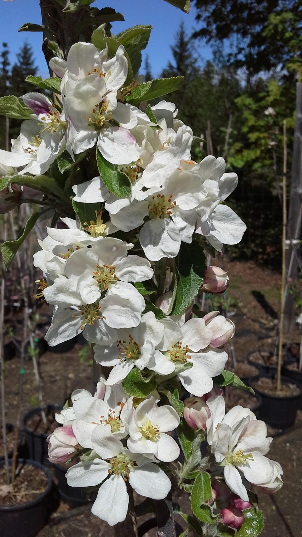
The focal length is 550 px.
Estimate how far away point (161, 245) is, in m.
0.266
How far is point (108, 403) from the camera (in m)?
0.286
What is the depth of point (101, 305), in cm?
25.9
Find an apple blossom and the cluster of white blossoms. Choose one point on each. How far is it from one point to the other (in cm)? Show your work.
Apple blossom: at (116, 476), depth ≈ 27.6 cm
Cluster of white blossoms: at (149, 443), depth ≈ 26.8 cm
Gap in the image plane ≈ 2.5 cm
Depth gap = 27.6 - 26.8 = 0.8 cm
Straight-line distance = sqrt(gap in the image plane^2 + depth gap^2) = sqrt(2.5^2 + 0.8^2) = 2.6 cm
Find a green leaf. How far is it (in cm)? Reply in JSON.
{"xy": [188, 275], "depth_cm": 28.2}
